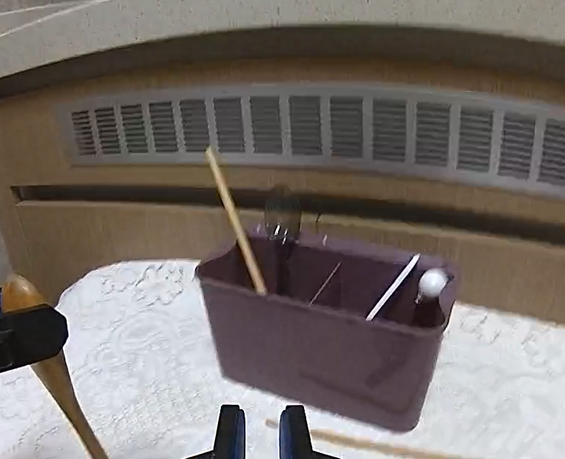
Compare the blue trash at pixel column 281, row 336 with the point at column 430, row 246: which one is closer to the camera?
Blue trash not visible.
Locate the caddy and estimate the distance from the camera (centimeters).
column 323, row 360, 31 cm
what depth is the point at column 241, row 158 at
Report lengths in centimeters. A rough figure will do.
43 cm.
